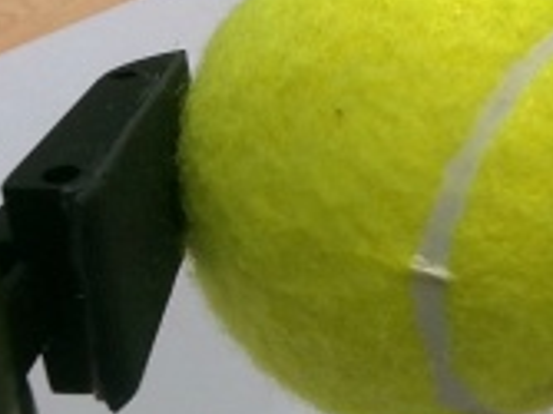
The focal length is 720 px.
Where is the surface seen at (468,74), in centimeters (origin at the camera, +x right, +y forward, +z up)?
(1.9, 7.0, 1.3)

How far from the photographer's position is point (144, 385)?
264mm

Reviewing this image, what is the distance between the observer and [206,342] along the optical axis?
0.28 meters

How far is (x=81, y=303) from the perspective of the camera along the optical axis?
7.8 cm

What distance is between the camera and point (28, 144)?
34.3 centimetres

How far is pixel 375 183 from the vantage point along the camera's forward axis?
0.233ft

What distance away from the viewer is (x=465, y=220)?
0.07m

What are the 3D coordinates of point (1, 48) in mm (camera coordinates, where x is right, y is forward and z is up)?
(-153, 425, 90)

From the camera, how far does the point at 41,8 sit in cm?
45.4

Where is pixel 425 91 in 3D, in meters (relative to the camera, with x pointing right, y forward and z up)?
(0.015, 0.070, 0.012)

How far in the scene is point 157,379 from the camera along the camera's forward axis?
265mm

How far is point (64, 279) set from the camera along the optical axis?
0.253ft
